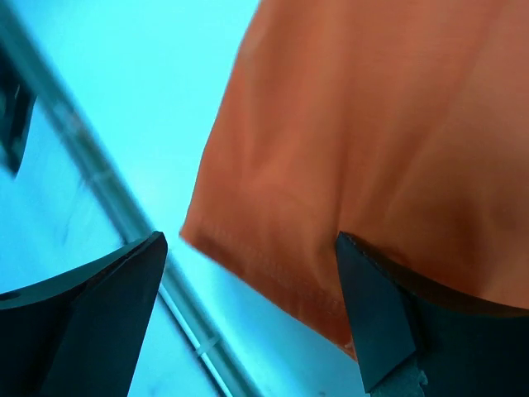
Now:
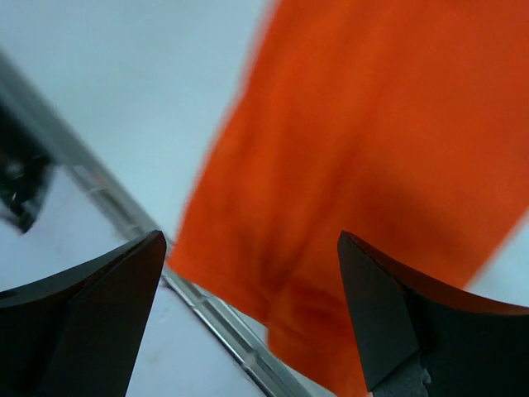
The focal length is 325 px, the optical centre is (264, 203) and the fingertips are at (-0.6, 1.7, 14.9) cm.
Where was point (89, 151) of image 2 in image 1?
[69, 94]
